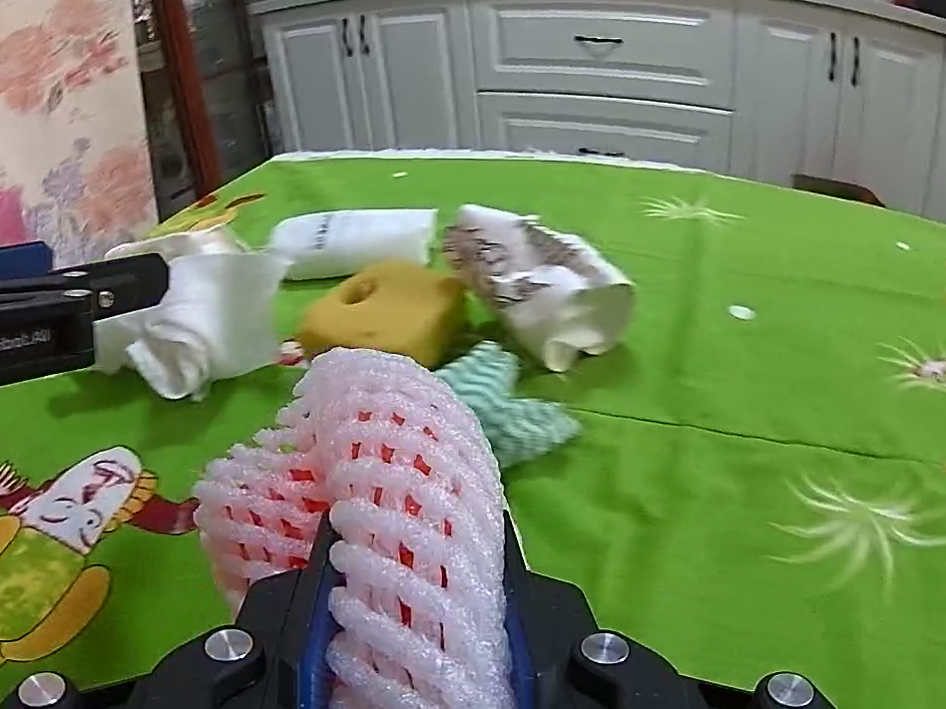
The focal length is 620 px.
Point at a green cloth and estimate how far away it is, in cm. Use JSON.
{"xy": [519, 426], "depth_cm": 20.4}
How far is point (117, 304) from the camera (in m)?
0.183
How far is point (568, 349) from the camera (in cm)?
24.8
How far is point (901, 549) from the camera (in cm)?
15.4
